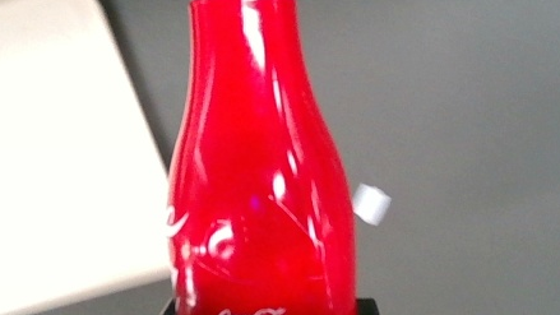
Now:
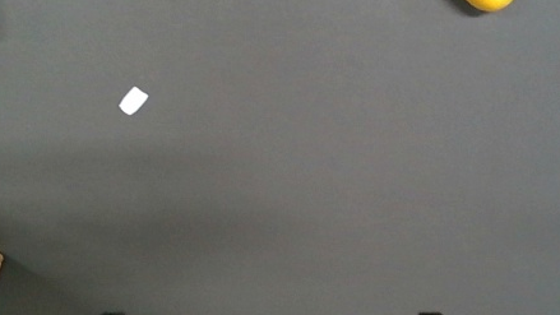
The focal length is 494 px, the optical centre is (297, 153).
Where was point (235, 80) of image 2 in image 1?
[484, 139]
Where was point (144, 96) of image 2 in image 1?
[386, 199]
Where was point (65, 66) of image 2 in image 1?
hidden
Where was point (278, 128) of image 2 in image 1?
[548, 172]
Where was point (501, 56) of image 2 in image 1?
out of view
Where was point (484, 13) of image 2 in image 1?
out of view
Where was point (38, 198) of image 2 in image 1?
out of view
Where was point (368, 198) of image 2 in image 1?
out of view
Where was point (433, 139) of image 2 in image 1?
out of view
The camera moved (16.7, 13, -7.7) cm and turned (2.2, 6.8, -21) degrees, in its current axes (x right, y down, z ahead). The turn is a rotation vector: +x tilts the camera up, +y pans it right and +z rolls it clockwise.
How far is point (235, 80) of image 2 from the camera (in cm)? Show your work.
Match in image 1: (484, 139)
Lens distortion: small
Corrected for the turn = (484, 139) rotated by (-2.2, -6.8, 21) degrees = (411, 213)
Shift in x = 411 - 235 = 176 px
Pixels from centre = 411 - 297 = 114 px
Depth = (focal length * move right - pixels from centre * move ahead) / shift = (494 * 16.7 - 114 * (-7.7)) / 176 = (8249.8 - (-877.8)) / 176 = 9127.6 / 176 = 51.9 cm
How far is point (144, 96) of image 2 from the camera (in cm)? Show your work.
Match in image 1: (386, 199)
Lens distortion: small
Corrected for the turn = (386, 199) rotated by (-2.2, -6.8, 21) degrees = (302, 235)
Shift in x = 302 - 144 = 158 px
Pixels from centre = 302 - 297 = 5 px
Depth = (focal length * move right - pixels from centre * move ahead) / shift = (494 * 16.7 - 5 * (-7.7)) / 158 = (8249.8 - (-38.5)) / 158 = 8288.3 / 158 = 52.5 cm
